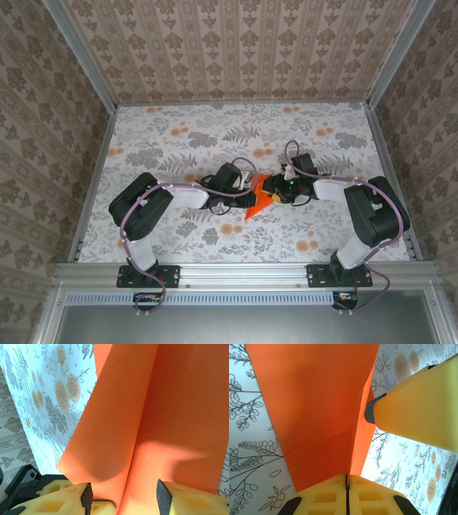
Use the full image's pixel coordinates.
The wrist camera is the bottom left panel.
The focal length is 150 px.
Q1. How far do I shift left or right to line up with the sheet at (153, 406)? Tell me briefly.
A1. 1.7 centimeters to the right, approximately.

Q2. What's the forward offset of the sheet at (153, 406) from the fingertips along the tool axis? Tell me briefly.
A2. 1.9 centimeters from the fingertips.

Q3. Should the gripper go up or down in the onboard camera view so it's aimed squarely at the sheet at (153, 406)? Tell me briefly.
A3. In the picture, up.

